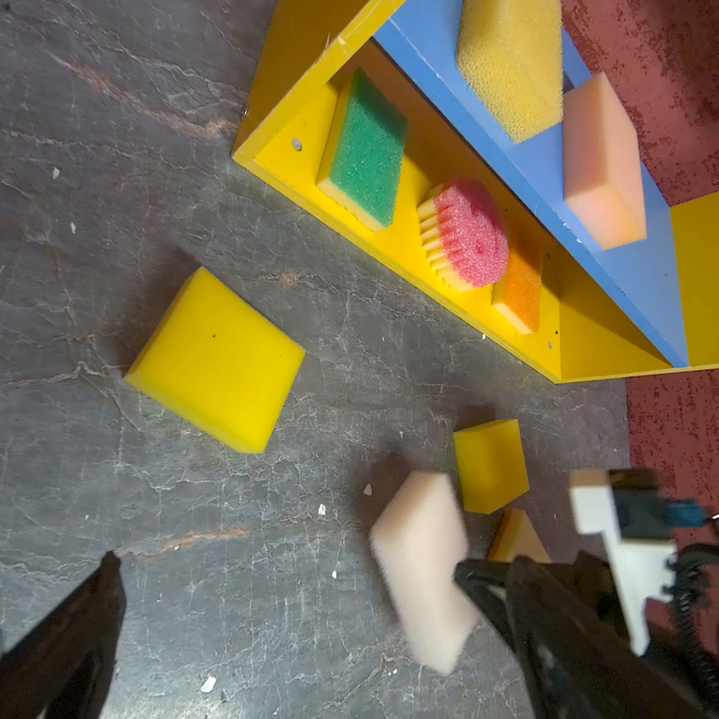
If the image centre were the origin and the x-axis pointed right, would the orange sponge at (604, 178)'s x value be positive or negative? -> positive
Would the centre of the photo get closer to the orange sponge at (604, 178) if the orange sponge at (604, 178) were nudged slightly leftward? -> yes
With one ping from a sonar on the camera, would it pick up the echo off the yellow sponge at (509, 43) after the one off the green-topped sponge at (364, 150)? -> no
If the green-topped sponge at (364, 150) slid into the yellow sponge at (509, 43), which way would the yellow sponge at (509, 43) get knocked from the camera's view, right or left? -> right
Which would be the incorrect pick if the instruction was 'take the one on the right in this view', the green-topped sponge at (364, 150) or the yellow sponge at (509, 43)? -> the green-topped sponge
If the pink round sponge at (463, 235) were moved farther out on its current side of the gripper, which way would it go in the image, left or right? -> right
